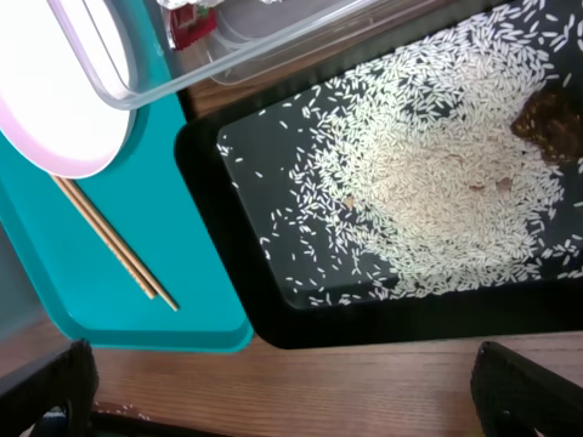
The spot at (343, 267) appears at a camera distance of 30.7 cm.
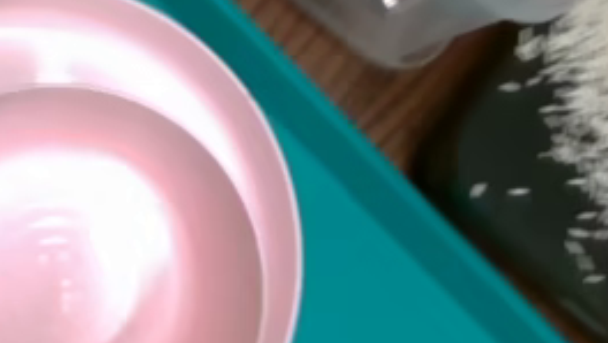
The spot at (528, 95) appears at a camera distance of 32.8 cm.
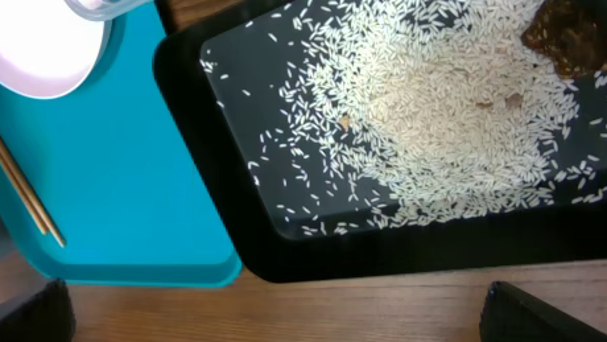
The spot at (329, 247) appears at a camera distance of 32.5 cm.
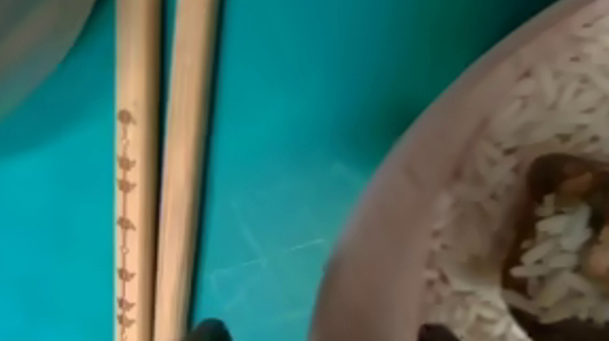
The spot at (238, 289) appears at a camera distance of 13.9 cm.
